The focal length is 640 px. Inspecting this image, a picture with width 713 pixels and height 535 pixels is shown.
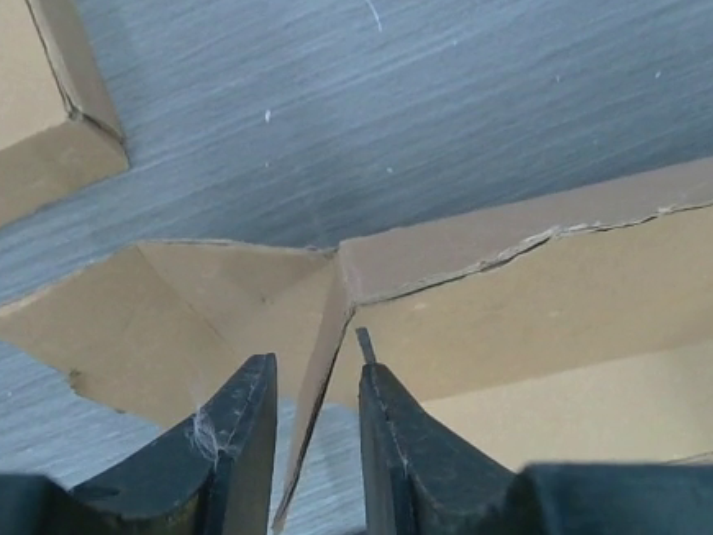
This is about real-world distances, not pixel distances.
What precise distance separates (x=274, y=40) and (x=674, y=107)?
223 millimetres

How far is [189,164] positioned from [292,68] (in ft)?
0.263

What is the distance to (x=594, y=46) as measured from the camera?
1.187 ft

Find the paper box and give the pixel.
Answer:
[615,306]

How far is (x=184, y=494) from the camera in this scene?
70 mm

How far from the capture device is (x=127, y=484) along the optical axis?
7.4 cm

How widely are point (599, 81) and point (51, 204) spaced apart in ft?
1.036

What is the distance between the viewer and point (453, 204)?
1.174ft

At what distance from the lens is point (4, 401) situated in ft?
1.173

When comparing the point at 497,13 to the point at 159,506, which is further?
the point at 497,13

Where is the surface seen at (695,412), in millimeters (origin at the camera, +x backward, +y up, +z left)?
(-347, -77, -180)

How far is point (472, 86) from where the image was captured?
1.188 feet

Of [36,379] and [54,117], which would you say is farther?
[36,379]

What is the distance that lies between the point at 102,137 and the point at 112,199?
46mm

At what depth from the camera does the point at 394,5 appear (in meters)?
0.366

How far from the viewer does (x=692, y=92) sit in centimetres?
35.9

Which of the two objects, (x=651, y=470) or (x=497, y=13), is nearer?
(x=651, y=470)

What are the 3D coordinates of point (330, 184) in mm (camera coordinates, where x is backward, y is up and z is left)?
(-361, 46, 15)
